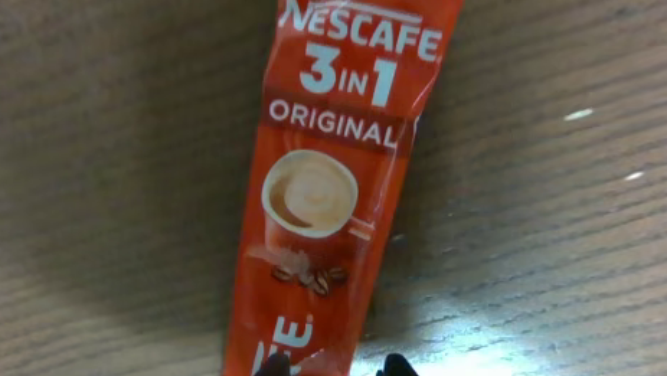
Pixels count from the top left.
> So how far away from us is the surface at (x=486, y=26) in this picture? [centimetres] Leave out the unit.
9.3
> How far into the scene is the surface at (x=522, y=326), counting from the camera? [centimetres] Leave out the unit.
10.3
> In this picture, how far from the camera is the surface at (x=562, y=127)? [centimetres] Leave out the unit.
9.6
> the depth at the surface at (x=221, y=239)? [centimetres] Leave out the unit.
10.3
> Depth reading at the surface at (x=526, y=185)? [centimetres] Leave out the unit.
9.8
> Find the depth of the surface at (x=55, y=268). [centimetres] Leave out the unit.
10.5
